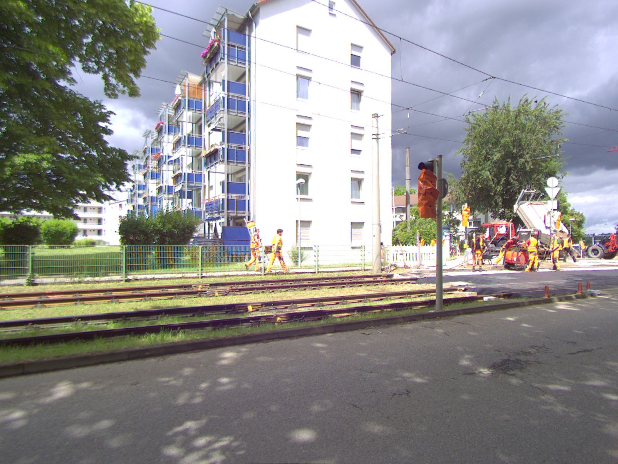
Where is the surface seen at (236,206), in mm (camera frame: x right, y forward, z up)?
(-4129, 21493, 1376)

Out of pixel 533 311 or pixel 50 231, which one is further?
pixel 50 231

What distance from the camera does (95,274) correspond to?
41.8 ft

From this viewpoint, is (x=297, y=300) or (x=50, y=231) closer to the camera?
(x=297, y=300)

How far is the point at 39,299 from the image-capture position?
26.9 ft

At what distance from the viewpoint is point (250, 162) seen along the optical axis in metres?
21.8

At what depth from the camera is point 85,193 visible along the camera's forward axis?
14560mm

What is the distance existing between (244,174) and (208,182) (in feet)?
25.8

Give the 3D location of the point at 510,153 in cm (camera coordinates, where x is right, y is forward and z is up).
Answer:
(2485, 4830, 929)

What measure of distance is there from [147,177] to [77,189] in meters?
30.6

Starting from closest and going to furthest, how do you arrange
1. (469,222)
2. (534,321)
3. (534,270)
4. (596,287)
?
(534,321), (596,287), (534,270), (469,222)

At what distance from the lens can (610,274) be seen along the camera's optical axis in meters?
15.9

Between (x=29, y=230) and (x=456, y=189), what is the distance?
4859 centimetres

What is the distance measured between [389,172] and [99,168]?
18.0m

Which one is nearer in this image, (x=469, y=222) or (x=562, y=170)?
(x=562, y=170)

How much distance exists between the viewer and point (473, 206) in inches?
2004

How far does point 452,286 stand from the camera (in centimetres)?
1226

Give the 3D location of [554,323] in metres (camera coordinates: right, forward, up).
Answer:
(4.33, 6.90, -1.54)

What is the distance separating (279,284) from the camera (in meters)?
11.5

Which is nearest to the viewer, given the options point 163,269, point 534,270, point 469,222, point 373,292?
point 373,292

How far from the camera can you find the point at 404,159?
31.0 meters

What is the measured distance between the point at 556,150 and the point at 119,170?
181 ft

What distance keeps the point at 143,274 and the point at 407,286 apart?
28.4 feet
